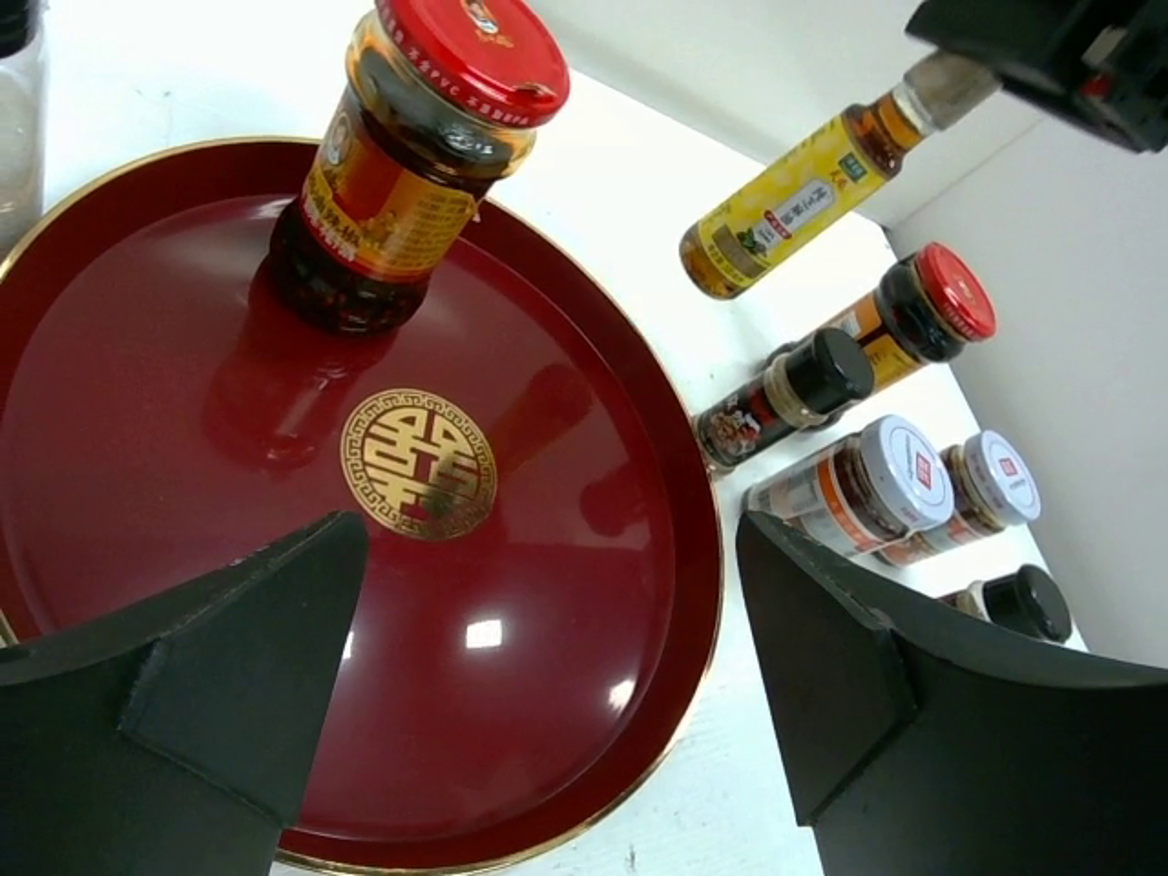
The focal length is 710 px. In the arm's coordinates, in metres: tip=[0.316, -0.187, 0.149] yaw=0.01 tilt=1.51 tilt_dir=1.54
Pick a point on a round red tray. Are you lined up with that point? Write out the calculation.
Round red tray: at (508, 442)
Spot straight below the gripper: (330, 683)
Error right in the picture ≈ 0.059 m
Error up in the picture ≈ 0.120 m
Picture right, in the arm's axes = (cos(yaw), sin(yaw)) = (cos(0.01), sin(0.01)) = (1.000, 0.010)
Picture up, in the arm's axes = (-sin(yaw), cos(yaw)) = (-0.010, 1.000)
Move = error right * picture right + error up * picture up = 0.059 * (1.000, 0.010) + 0.120 * (-0.010, 1.000) = (0.058, 0.121) m
Target = tip + move = (0.316, -0.187) + (0.058, 0.121) = (0.374, -0.066) m
Length of the move = sqrt(0.058^2 + 0.121^2) = 0.134 m
Lined up (within 0.02 m)? 0.134 >= 0.02, so no
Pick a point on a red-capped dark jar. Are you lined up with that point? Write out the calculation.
Red-capped dark jar: at (457, 83)
Spot straight below the gripper: (330, 683)
Error right in the picture ≈ -0.039 m (measured in the arm's xy plane; from this camera angle, the point appears right of the landing spot)
Error up in the picture ≈ 0.129 m
Picture right, in the arm's axes = (cos(yaw), sin(yaw)) = (cos(0.01), sin(0.01)) = (1.000, 0.010)
Picture up, in the arm's axes = (-sin(yaw), cos(yaw)) = (-0.010, 1.000)
Move = error right * picture right + error up * picture up = -0.039 * (1.000, 0.010) + 0.129 * (-0.010, 1.000) = (-0.040, 0.129) m
Target = tip + move = (0.316, -0.187) + (-0.040, 0.129) = (0.276, -0.058) m
Length of the move = sqrt((-0.040)^2 + 0.129^2) = 0.135 m
Lined up (within 0.02 m)? 0.135 >= 0.02, so no
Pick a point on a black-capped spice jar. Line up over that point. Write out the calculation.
Black-capped spice jar: at (822, 375)
Spot straight below the gripper: (330, 683)
Error right in the picture ≈ 0.175 m
Error up in the picture ≈ 0.152 m
Picture right, in the arm's axes = (cos(yaw), sin(yaw)) = (cos(0.01), sin(0.01)) = (1.000, 0.010)
Picture up, in the arm's axes = (-sin(yaw), cos(yaw)) = (-0.010, 1.000)
Move = error right * picture right + error up * picture up = 0.175 * (1.000, 0.010) + 0.152 * (-0.010, 1.000) = (0.173, 0.154) m
Target = tip + move = (0.316, -0.187) + (0.173, 0.154) = (0.489, -0.033) m
Length of the move = sqrt(0.173^2 + 0.154^2) = 0.232 m
Lined up before moving (within 0.02 m)? 0.232 >= 0.02, so no
